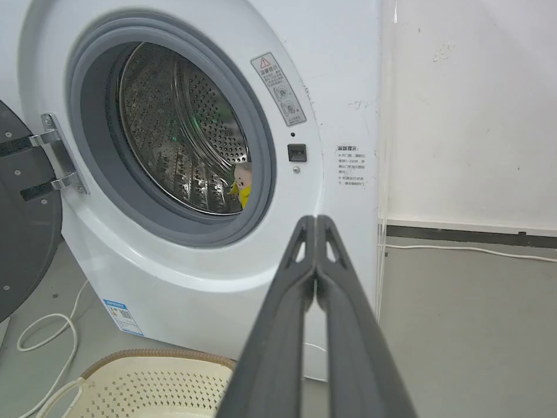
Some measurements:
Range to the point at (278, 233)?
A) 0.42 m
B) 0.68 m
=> A
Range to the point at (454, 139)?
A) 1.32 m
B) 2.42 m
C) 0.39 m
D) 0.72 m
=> D
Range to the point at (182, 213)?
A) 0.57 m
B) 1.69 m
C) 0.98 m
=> A
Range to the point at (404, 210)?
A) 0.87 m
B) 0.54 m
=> A
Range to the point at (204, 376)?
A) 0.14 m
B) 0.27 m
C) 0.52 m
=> C
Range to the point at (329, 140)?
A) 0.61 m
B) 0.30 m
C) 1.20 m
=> B
